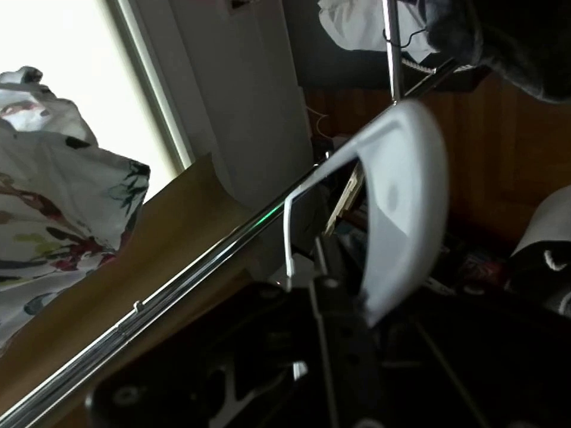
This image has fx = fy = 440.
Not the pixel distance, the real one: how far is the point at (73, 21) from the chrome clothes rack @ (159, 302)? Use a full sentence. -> The chrome clothes rack @ (159, 302) lies at a distance from the point at (73, 21) of about 1.17 m.
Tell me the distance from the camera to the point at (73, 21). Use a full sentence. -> The camera's distance to the point at (73, 21) comes out to 1.28 m.
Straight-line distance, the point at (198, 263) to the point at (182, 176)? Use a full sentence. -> Measured point to point, the point at (198, 263) and the point at (182, 176) are 0.93 m apart.
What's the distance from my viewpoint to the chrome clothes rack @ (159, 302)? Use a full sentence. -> In this image, the depth of the chrome clothes rack @ (159, 302) is roughly 0.47 m.
